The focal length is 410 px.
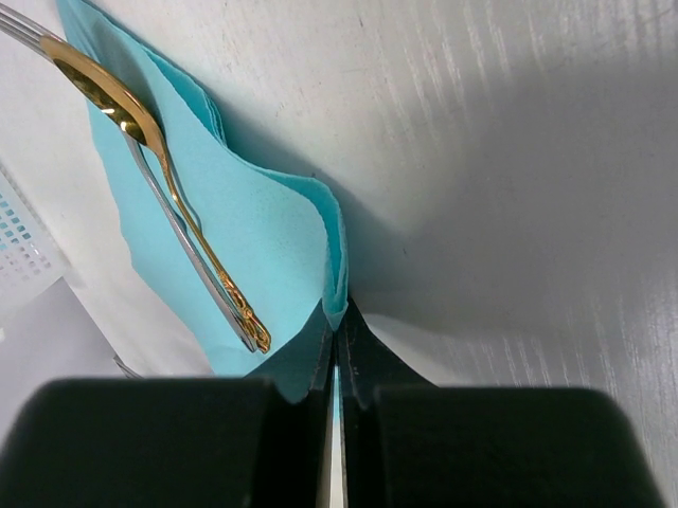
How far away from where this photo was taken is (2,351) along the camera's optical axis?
651mm

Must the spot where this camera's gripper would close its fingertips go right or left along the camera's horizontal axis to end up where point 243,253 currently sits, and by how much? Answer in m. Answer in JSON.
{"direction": "left", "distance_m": 0.042}

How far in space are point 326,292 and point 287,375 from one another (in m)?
0.06

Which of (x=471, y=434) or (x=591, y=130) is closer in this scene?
(x=471, y=434)

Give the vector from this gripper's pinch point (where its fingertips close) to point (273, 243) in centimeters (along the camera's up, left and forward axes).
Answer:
(2.4, 2.4, 1.2)

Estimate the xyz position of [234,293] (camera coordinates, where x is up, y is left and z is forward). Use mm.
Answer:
(-18, 55, 217)

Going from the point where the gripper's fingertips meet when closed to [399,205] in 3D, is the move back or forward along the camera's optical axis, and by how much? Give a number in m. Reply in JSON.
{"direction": "back", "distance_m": 0.041}

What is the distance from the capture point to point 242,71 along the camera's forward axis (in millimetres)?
121

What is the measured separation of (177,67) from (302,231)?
0.07m

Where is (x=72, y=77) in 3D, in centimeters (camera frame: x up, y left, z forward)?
(7.2, 10.5, 16.1)

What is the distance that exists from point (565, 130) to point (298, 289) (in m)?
0.12

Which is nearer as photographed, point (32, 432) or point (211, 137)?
point (32, 432)

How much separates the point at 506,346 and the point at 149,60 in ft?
0.49

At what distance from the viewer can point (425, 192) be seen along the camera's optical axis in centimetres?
10.0

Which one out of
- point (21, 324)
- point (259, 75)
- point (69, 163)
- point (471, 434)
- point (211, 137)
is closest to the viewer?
point (471, 434)

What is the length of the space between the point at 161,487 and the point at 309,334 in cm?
7.7

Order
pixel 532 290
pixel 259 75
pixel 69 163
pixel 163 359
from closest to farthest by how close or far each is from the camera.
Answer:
pixel 532 290, pixel 259 75, pixel 69 163, pixel 163 359

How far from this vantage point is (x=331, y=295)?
0.452 ft

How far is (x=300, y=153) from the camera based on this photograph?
12.3 centimetres

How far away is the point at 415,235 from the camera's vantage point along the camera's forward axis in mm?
110

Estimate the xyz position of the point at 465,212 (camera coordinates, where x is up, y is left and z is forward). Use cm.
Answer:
(1.1, -2.9, 9.6)

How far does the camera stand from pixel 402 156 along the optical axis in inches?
3.91

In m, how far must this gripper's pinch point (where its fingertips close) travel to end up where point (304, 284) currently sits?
0.02

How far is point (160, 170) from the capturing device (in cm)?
19.3

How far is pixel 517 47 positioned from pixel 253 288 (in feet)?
0.51

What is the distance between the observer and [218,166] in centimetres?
15.4

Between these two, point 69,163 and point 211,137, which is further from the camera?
point 69,163
